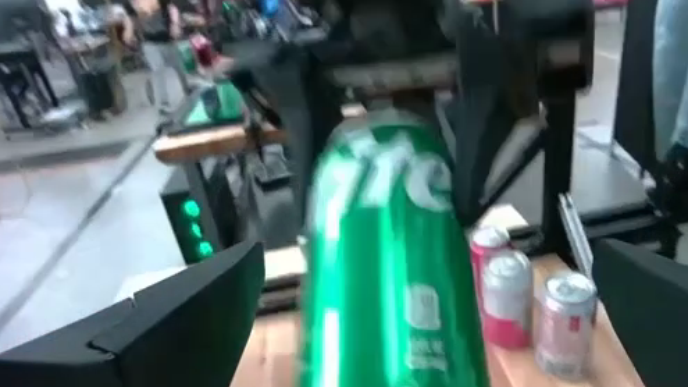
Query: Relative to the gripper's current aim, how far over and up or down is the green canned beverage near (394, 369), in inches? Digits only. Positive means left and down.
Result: 0.4, 1.5
